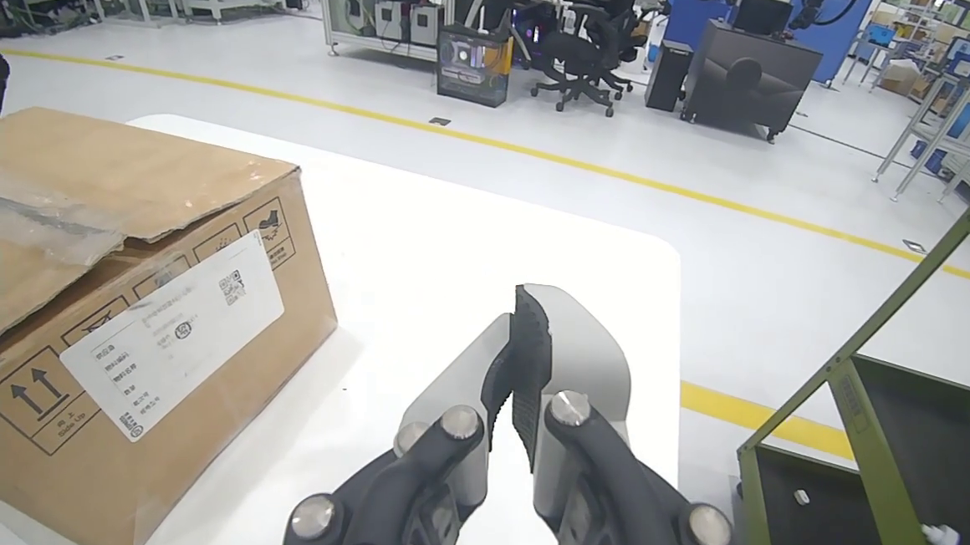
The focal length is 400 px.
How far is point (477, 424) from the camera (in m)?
0.088
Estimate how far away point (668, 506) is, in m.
0.076
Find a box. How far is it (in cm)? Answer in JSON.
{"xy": [125, 324], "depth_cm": 20.4}
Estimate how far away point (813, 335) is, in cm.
160.6
